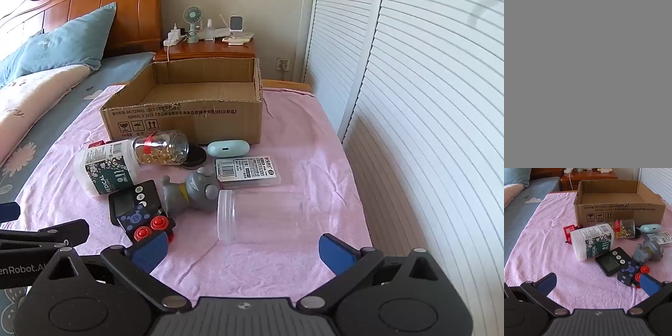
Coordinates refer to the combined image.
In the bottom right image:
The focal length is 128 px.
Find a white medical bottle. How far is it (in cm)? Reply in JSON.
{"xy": [593, 241], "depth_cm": 24.1}
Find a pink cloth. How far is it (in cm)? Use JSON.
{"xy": [535, 238], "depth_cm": 32.0}
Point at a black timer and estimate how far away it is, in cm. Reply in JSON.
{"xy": [611, 261], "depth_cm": 26.1}
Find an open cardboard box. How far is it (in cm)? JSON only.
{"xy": [617, 211], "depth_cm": 31.0}
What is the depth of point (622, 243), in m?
0.310
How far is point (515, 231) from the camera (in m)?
0.468
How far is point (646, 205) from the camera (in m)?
0.303
